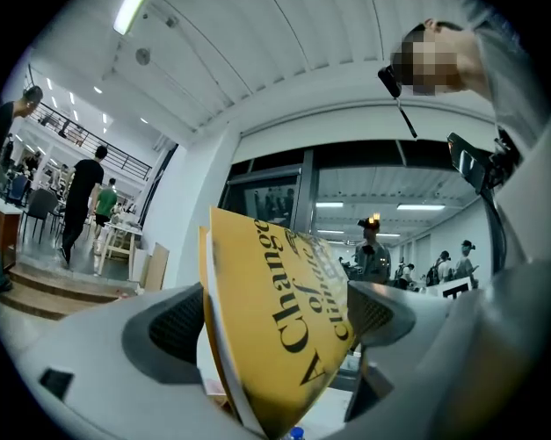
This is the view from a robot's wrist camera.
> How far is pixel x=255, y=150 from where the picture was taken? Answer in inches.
49.4
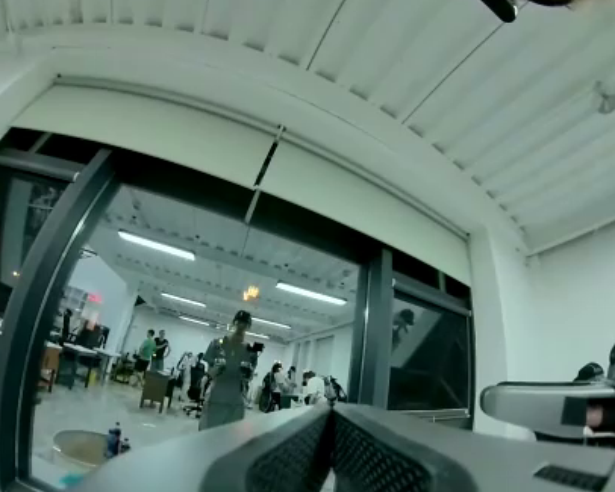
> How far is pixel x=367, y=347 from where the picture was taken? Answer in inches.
43.7
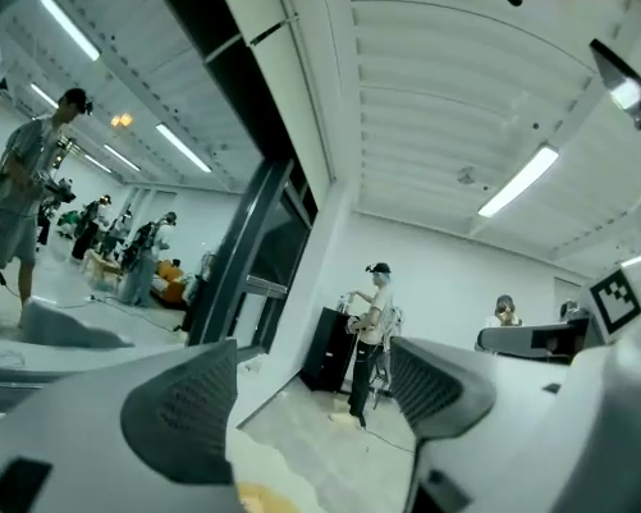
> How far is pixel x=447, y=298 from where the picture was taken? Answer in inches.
106.8
